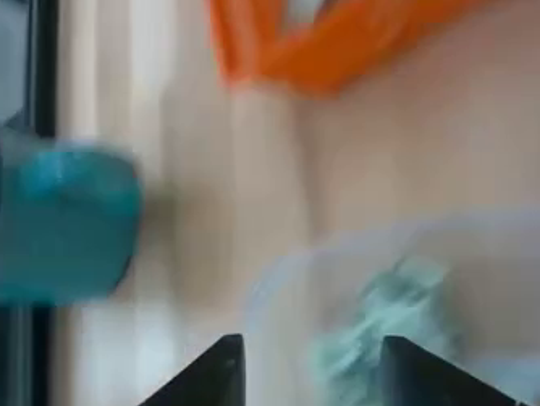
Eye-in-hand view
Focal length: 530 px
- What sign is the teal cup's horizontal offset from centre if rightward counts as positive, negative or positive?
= negative
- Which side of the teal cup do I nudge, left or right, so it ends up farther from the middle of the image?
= right
